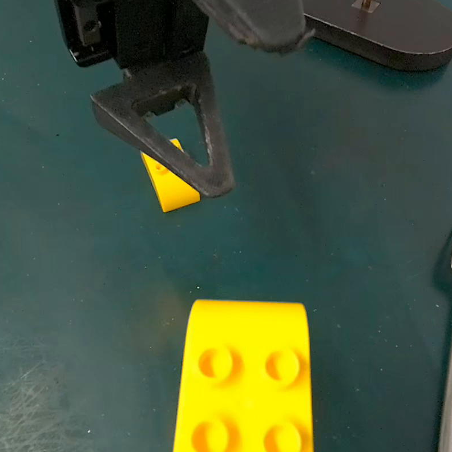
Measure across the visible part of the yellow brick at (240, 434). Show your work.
True size ~ 3.2 cm
Edge pixels: (175, 432), (312, 437)
Apparent size = sqrt((312 - 175)**2 + (437 - 432)**2) = 137 px
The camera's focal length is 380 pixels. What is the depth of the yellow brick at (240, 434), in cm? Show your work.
Distance from the camera = focal length * true size / apparent size = 380 * 3.2 / 137 = 8.9 cm
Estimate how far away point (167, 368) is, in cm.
25.2
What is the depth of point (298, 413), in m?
0.092
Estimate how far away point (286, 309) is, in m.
0.105
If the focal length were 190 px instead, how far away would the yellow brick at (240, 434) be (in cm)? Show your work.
Distance from the camera = focal length * true size / apparent size = 190 * 3.2 / 137 = 4.4 cm
